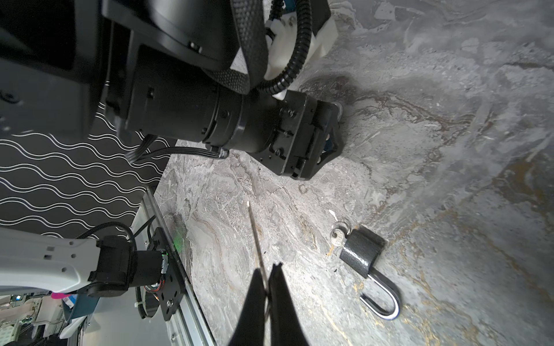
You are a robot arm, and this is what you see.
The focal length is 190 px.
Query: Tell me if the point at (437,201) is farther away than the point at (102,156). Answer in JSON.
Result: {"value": false}
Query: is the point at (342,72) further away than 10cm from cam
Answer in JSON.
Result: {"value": true}
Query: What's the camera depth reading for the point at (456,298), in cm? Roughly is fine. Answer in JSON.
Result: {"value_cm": 14}
